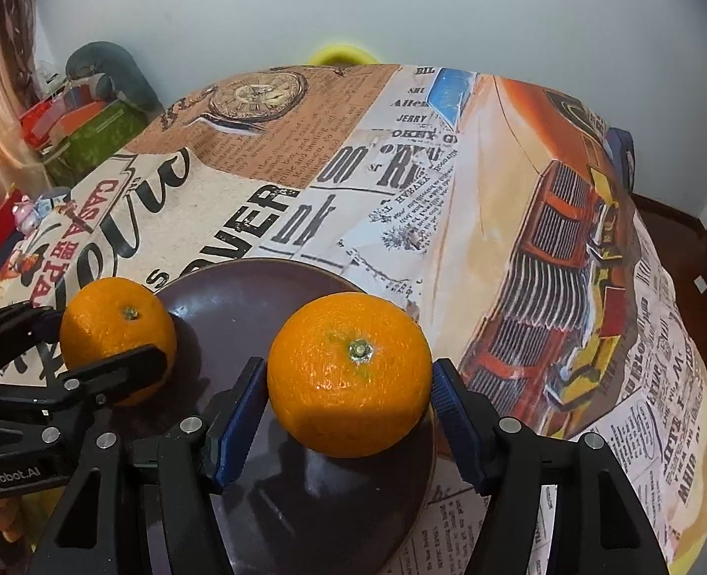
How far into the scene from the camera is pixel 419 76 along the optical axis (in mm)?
331

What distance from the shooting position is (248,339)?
15.8 cm

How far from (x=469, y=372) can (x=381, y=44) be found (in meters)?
1.130

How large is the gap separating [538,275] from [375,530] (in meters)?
0.166

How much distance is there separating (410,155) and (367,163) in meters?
0.038

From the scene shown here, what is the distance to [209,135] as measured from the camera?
29.0 centimetres

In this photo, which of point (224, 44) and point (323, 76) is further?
point (224, 44)

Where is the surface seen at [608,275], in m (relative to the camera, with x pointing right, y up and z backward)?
(0.186, 0.009, -0.167)

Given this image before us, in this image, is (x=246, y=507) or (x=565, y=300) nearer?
(x=246, y=507)

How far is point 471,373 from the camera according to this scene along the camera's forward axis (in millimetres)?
141

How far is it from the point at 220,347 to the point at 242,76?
404mm

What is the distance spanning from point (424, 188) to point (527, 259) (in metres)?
0.095

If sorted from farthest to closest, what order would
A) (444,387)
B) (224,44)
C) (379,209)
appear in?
(224,44) > (379,209) > (444,387)

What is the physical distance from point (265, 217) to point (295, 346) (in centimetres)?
15.9

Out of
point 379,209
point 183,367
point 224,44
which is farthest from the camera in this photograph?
point 224,44

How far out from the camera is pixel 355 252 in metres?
0.199

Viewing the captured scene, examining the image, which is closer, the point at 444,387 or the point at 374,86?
the point at 444,387

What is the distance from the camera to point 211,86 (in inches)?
13.51

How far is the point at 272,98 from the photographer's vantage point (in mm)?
336

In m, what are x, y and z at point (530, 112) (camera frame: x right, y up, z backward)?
(0.192, 0.188, -0.252)

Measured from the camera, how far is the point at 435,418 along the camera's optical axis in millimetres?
121

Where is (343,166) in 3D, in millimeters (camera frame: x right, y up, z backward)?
(-8, 108, -260)

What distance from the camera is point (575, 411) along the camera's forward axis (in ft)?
0.389
